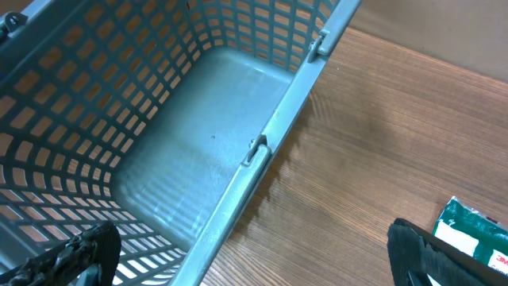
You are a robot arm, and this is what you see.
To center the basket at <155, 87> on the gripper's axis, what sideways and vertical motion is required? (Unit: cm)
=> The gripper should go 17.3 cm to the left and 3.7 cm down.
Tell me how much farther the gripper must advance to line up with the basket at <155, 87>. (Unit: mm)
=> 373 mm along the approach axis.
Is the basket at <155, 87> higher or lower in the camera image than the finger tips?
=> In the camera image, the basket at <155, 87> appears higher than the finger tips.
